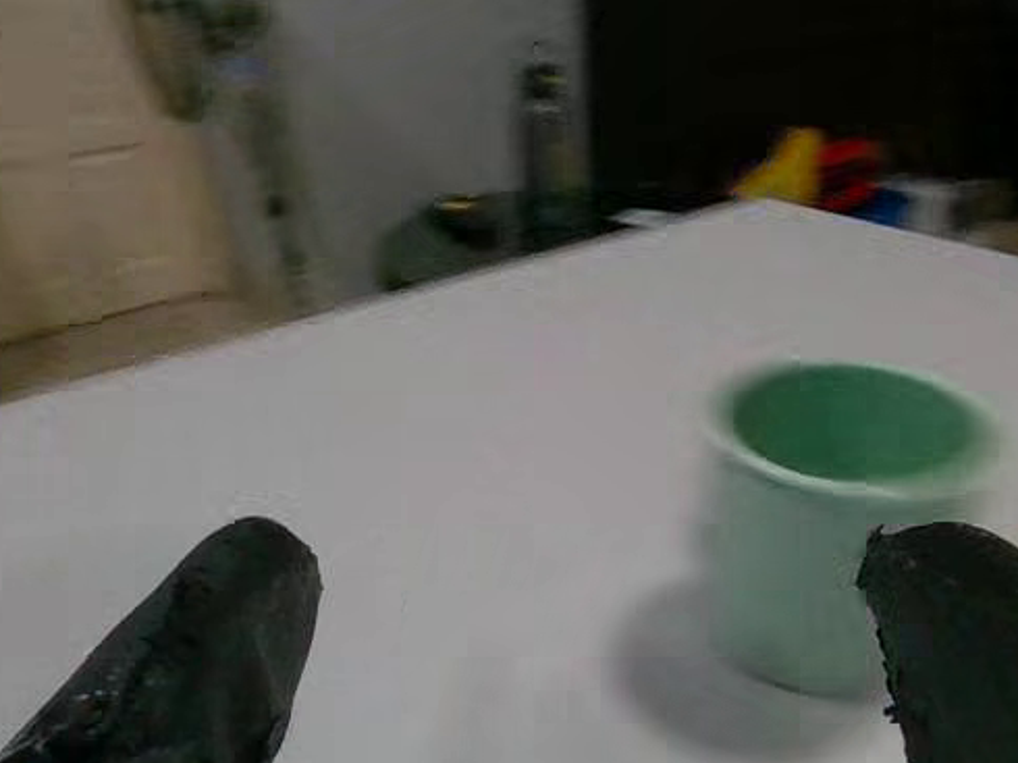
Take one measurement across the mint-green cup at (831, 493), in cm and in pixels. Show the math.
True size: about 11.2 cm
Edge pixels: (760, 679), (880, 369)
Apparent size = sqrt((880 - 760)^2 + (679 - 369)^2) = 332 px
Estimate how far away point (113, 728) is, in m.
0.063
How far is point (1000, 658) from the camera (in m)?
0.075
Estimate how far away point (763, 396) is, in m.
0.290
